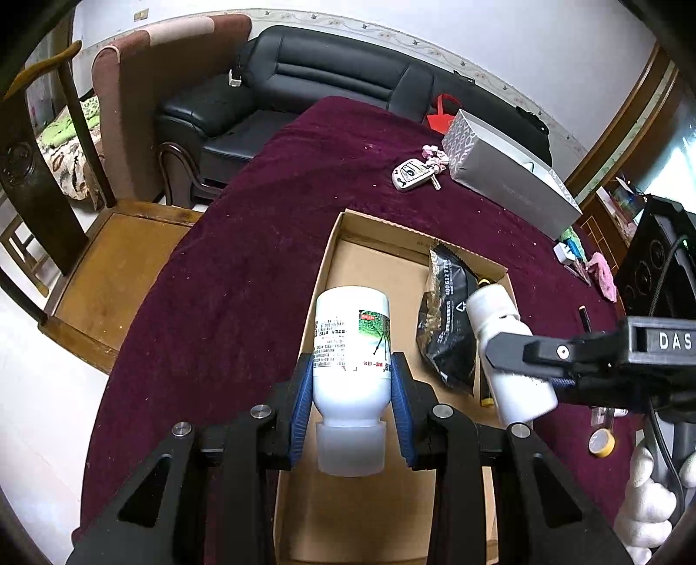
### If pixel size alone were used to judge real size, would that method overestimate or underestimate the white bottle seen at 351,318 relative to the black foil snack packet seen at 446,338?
overestimate

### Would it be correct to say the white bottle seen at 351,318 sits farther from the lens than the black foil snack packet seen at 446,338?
no

